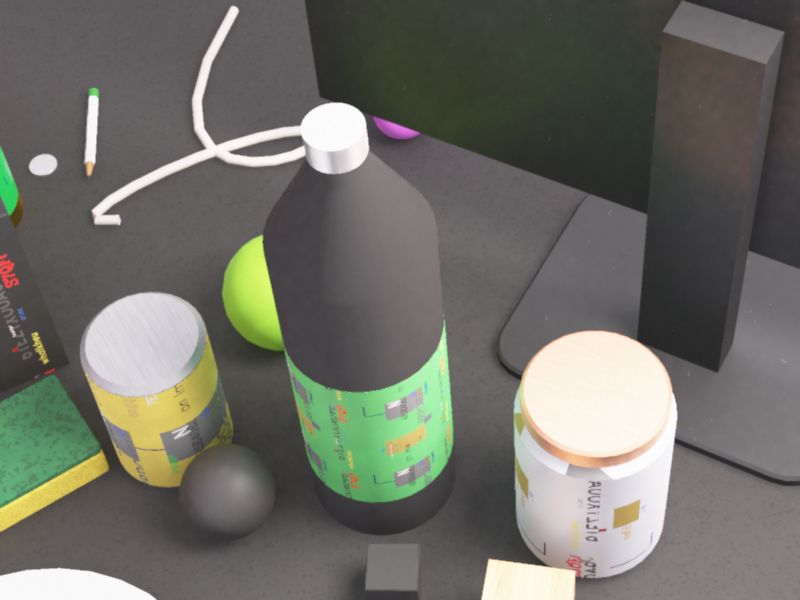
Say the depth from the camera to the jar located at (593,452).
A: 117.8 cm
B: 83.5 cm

B

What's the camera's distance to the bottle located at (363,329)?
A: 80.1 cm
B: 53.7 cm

A

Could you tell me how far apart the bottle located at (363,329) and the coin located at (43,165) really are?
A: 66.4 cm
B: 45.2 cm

B

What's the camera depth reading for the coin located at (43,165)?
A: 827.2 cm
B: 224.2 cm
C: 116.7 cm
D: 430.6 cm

C

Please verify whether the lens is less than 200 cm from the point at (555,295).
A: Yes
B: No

A

